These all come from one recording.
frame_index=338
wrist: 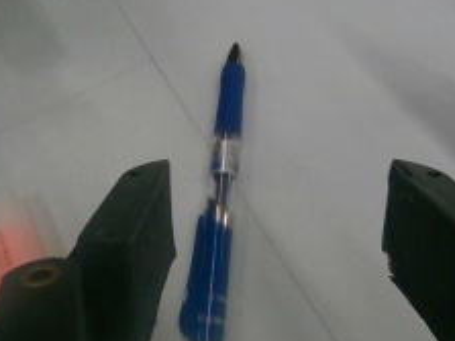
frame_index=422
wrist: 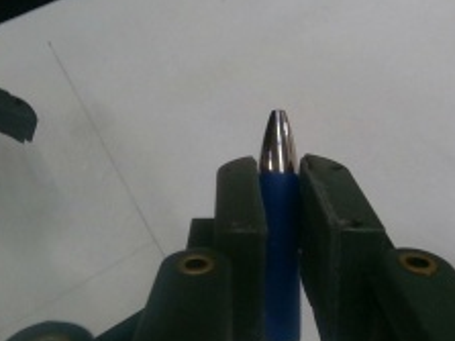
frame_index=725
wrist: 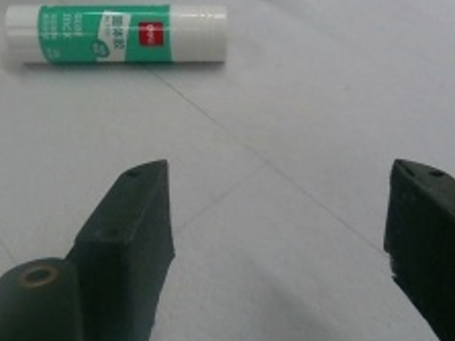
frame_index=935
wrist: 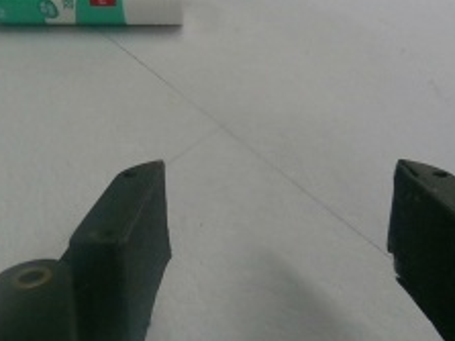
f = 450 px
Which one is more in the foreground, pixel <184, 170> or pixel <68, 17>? pixel <184, 170>
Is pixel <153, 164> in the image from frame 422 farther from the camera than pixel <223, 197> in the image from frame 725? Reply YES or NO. YES
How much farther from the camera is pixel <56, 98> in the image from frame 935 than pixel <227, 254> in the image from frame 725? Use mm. 24 mm
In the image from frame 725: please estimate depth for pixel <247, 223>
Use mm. 160 mm
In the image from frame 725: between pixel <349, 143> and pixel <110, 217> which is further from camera pixel <349, 143>
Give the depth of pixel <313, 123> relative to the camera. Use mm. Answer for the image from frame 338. 197 mm
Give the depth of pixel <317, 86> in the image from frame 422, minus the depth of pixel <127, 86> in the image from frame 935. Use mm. 84 mm
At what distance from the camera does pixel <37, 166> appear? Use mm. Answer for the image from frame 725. 174 mm
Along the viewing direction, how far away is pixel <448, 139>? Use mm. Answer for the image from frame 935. 175 mm
